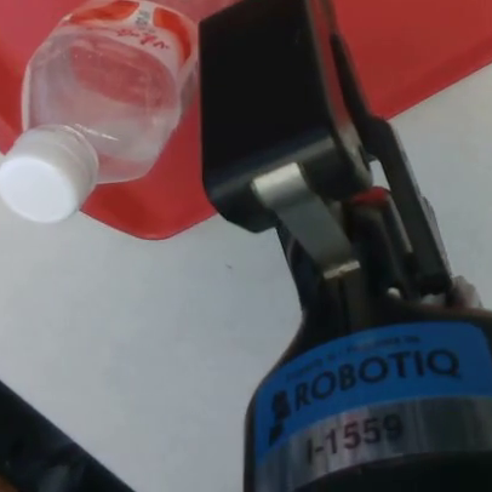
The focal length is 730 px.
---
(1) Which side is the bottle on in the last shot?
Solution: Left.
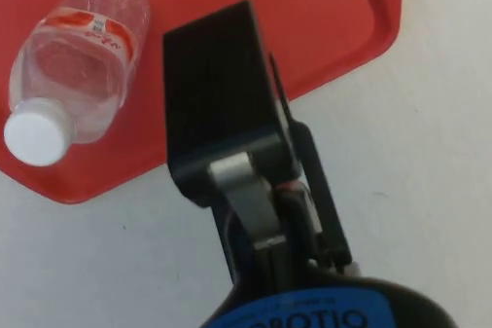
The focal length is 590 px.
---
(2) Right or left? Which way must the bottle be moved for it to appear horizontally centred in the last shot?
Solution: Right.
